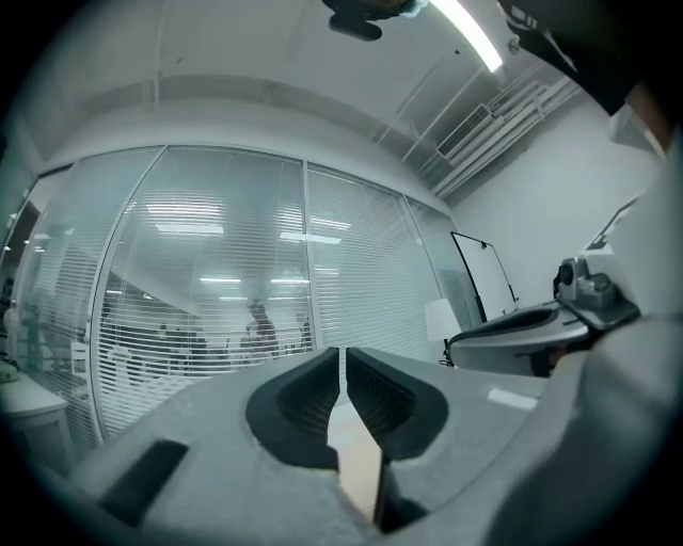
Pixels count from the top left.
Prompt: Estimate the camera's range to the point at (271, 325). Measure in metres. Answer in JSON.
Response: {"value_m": 0.629}

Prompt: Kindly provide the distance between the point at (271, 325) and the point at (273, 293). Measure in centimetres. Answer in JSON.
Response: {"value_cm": 14.0}

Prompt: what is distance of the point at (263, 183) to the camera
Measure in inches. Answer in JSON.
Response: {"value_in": 34.1}

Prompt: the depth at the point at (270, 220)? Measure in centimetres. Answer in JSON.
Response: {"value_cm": 80.3}

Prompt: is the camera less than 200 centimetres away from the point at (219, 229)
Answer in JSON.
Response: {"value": true}

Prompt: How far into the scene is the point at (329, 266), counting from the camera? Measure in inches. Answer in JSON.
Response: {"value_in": 33.8}

